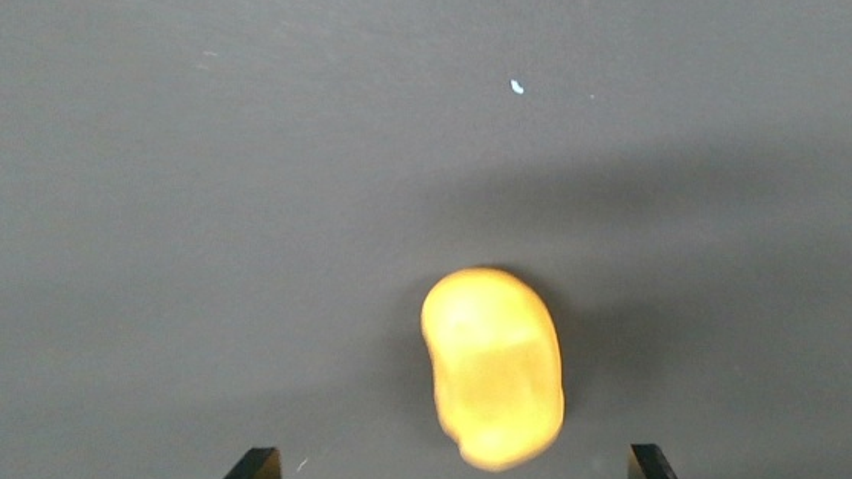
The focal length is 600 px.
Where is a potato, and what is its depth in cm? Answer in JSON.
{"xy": [493, 368], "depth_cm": 26.1}
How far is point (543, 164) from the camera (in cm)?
27.4
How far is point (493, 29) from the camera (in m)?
0.256
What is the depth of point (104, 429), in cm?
30.8
